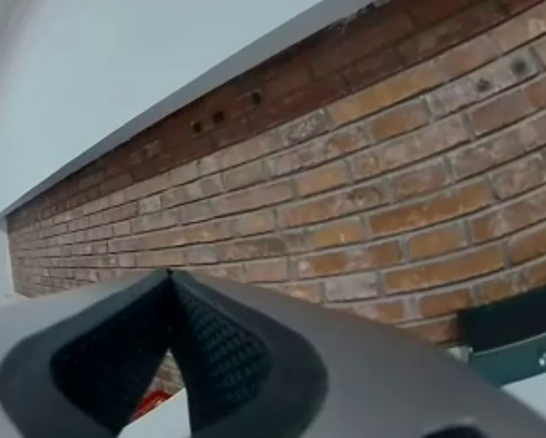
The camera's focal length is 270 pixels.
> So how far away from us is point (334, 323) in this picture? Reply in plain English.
The distance from the camera to point (334, 323) is 88 millimeters.
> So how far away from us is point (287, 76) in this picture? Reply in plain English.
The distance from the camera to point (287, 76) is 601 millimeters.
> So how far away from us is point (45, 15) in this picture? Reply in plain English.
The distance from the camera to point (45, 15) is 845 millimeters.
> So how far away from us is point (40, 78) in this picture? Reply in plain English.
The distance from the camera to point (40, 78) is 897 millimeters.
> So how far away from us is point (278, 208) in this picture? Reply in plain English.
The distance from the camera to point (278, 208) is 666 millimeters.
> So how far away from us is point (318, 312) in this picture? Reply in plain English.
The distance from the camera to point (318, 312) is 93 millimeters.
